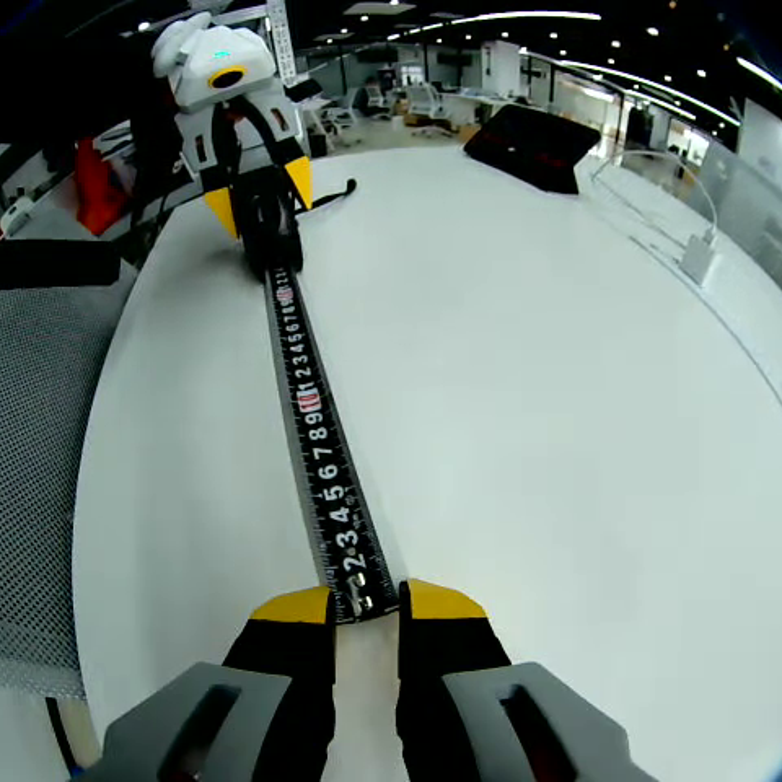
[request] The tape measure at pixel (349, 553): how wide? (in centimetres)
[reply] It measures about 2.7 cm.
